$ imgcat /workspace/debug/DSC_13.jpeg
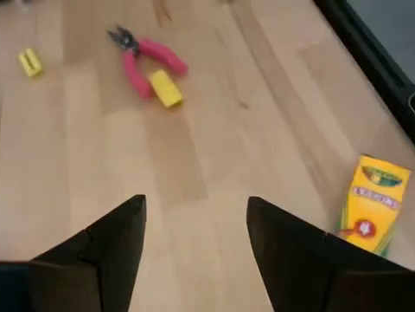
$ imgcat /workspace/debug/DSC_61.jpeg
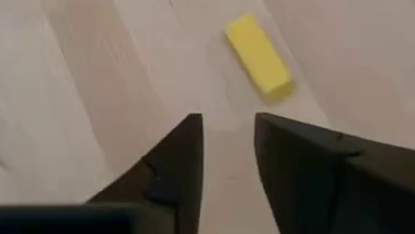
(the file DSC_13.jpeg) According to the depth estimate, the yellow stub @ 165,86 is 32.0 cm from the camera.
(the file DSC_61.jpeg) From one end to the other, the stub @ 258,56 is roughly 6.1 cm.
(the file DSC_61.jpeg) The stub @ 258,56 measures 2.4 cm across.
